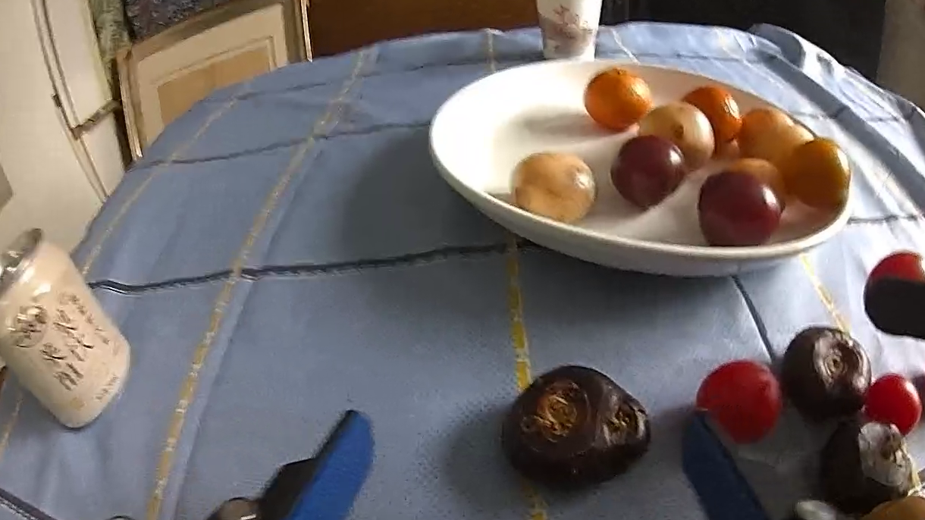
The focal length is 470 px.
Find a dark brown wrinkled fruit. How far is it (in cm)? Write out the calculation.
Pixel: (572, 427)
Opposite edges: (528, 477), (619, 386)
Size in the image = √((619 − 528)² + (477 − 386)²) = 129 px
Physical size ≈ 4.2 cm
Depth = focal length × physical size / size in the image = 470 × 4.2 / 129 = 15.3 cm
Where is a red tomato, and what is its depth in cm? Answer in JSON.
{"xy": [741, 393], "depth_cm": 14.3}
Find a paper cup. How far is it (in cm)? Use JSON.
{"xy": [568, 7], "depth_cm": 40.3}
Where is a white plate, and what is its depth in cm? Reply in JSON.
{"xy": [513, 113], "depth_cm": 31.7}
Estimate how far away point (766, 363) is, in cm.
18.0
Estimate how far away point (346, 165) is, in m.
0.306
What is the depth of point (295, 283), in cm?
22.3
